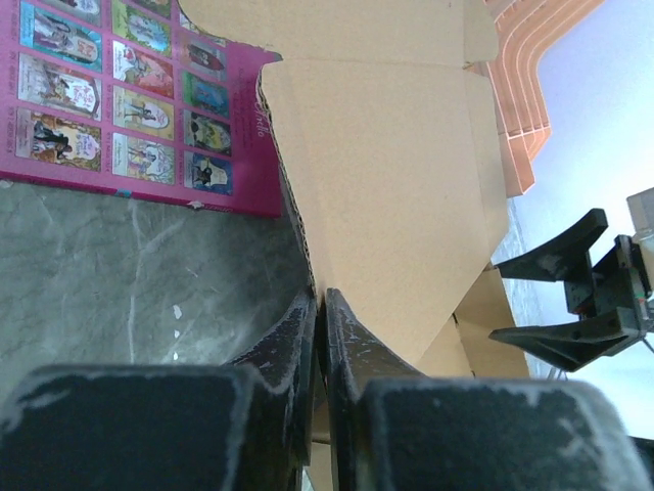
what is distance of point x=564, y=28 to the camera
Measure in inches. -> 24.1in or so.
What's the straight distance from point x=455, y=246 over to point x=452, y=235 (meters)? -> Roughly 0.010m.
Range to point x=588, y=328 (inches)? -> It's 12.7in away.
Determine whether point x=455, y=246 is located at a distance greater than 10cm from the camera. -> Yes
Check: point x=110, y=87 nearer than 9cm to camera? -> No
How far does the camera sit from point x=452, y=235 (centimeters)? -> Depth: 28.2cm.
